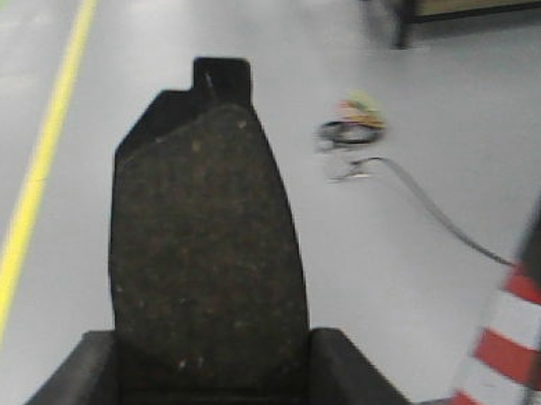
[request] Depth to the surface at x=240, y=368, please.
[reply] About 11.8 centimeters from the camera.
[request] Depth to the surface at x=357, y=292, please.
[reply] About 164.7 centimeters from the camera.
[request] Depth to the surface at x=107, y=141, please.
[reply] About 232.6 centimeters from the camera.
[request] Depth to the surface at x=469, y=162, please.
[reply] About 208.1 centimeters from the camera.
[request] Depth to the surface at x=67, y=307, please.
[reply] About 164.6 centimeters from the camera.
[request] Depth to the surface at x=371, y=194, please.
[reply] About 197.3 centimeters from the camera.
